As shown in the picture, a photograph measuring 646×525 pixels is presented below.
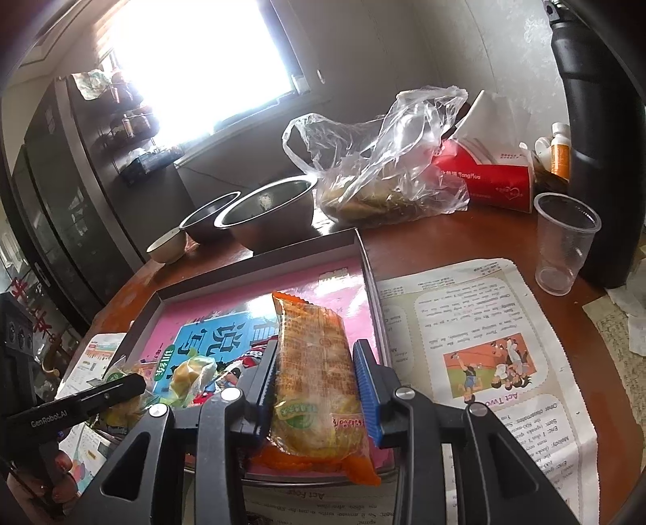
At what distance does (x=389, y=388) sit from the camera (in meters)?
0.082

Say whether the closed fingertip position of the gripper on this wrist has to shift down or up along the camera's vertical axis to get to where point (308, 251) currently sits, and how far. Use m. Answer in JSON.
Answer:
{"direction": "up", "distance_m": 0.071}

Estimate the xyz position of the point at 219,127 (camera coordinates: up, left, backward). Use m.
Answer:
(0.886, 0.576, -1.129)

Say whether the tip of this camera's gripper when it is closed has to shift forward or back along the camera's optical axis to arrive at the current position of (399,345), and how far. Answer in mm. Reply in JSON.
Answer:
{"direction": "forward", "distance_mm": 47}

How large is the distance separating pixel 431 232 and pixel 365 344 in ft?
0.719

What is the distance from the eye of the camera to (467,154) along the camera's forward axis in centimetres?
26.7

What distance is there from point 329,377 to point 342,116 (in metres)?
1.296

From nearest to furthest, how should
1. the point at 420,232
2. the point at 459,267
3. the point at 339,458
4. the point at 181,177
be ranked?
the point at 339,458 < the point at 459,267 < the point at 420,232 < the point at 181,177

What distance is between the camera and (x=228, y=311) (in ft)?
0.869

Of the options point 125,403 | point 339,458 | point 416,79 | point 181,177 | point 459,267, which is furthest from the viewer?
point 181,177

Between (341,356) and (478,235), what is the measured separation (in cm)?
23.7

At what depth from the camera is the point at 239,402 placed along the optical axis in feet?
0.239

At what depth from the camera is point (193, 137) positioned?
43.65 inches

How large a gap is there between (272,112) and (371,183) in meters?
1.136

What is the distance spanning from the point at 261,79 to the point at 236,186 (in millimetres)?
646

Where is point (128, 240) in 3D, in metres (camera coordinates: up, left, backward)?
(0.175, 0.804, -0.801)

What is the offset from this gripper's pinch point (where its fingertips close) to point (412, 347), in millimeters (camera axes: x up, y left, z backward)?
(-11, -67, -42)

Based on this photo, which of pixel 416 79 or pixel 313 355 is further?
pixel 416 79

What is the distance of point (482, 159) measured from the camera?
254mm

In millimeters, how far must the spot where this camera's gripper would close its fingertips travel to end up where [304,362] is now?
30

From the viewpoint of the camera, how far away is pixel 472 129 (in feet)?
0.803

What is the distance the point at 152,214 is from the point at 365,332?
3.908ft

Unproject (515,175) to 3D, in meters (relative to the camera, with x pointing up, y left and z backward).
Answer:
(0.135, -0.247, -0.219)

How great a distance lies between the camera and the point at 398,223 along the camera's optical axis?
12.47 inches

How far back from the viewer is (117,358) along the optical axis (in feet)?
0.717

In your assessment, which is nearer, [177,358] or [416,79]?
[177,358]
